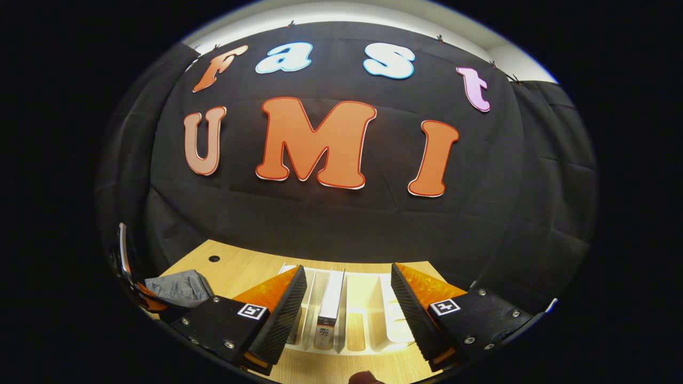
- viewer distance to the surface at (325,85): 17.4 inches
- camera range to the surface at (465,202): 23.5 inches
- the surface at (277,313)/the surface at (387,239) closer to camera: The surface at (277,313)
